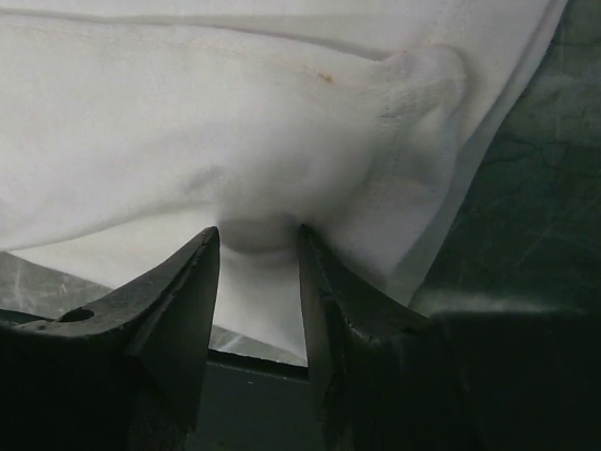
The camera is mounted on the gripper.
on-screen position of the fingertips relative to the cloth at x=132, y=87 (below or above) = below
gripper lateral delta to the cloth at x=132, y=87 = left: 4.0 cm
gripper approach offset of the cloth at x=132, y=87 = 2.9 cm
